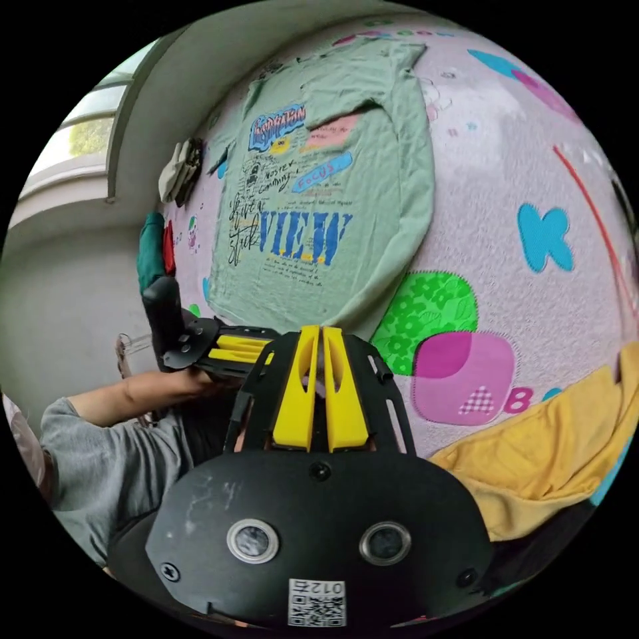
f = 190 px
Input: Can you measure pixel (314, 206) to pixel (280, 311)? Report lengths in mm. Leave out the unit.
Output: 195
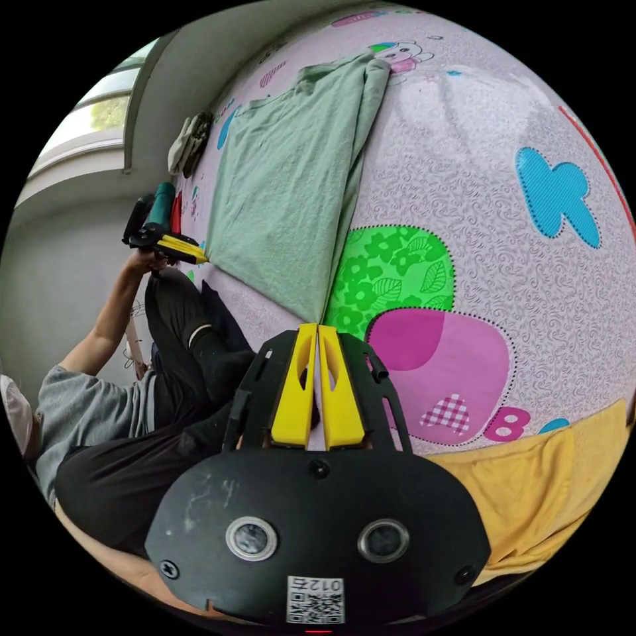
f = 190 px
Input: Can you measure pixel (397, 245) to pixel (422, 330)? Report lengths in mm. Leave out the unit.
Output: 78
